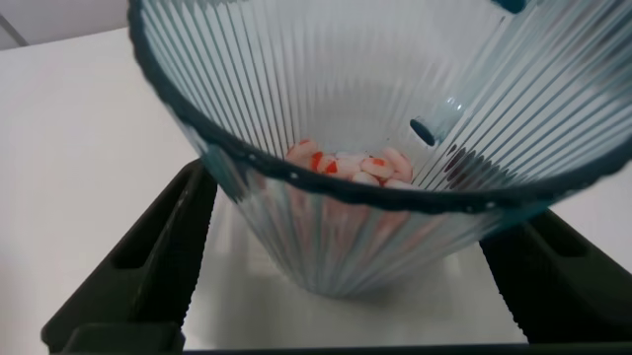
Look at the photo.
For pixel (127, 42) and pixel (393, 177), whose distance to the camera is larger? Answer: pixel (127, 42)
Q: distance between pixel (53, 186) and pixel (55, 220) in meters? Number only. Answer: 0.019
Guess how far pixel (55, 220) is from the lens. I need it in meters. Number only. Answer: 0.148
